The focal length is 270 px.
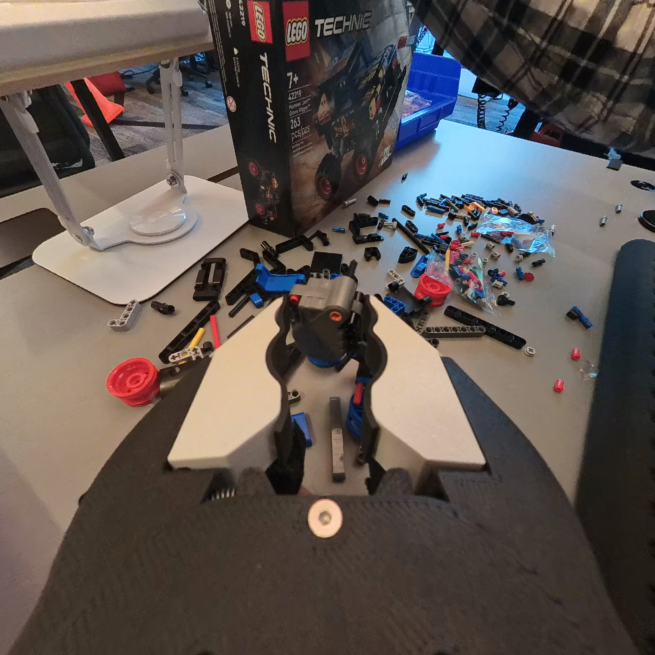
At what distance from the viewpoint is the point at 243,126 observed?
0.849 feet

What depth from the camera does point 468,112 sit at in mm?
2407

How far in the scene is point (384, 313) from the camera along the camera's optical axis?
116mm

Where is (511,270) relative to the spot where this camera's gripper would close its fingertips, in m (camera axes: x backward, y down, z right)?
(-0.157, -0.049, 0.207)

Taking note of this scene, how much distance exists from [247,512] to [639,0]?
35.0 cm

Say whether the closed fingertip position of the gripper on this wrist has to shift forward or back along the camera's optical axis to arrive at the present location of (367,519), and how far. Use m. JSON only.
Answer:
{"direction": "back", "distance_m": 0.103}

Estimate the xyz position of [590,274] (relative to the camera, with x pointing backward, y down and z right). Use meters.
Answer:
(-0.307, -0.059, 0.294)

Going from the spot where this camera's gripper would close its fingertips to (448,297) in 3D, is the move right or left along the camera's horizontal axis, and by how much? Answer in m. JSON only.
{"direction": "right", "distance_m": 0.123}

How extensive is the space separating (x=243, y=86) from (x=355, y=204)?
0.619 feet

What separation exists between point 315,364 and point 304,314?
89 mm

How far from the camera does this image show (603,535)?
152 mm

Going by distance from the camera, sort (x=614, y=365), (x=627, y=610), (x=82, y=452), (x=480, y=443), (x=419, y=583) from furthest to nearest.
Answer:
(x=614, y=365), (x=82, y=452), (x=627, y=610), (x=480, y=443), (x=419, y=583)

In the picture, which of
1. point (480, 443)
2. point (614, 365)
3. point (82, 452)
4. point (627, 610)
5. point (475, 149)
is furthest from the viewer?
point (475, 149)

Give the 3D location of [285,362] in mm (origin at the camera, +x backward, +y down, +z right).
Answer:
(-109, 14, -17)

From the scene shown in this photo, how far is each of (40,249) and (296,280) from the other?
0.941 feet

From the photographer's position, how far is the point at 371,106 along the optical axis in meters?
0.33

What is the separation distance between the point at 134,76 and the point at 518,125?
4330 mm

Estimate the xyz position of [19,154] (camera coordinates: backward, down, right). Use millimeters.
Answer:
(-895, -565, -1002)

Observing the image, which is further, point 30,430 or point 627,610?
point 30,430

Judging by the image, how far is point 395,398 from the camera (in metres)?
0.08

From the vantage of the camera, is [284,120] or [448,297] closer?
[284,120]

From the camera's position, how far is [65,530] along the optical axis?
0.518ft

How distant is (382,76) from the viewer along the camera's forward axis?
1.049 ft

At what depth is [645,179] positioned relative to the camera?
454mm

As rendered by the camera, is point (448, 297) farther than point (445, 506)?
Yes

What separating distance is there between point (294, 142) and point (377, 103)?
0.16 meters

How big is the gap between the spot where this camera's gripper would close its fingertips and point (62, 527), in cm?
20.1
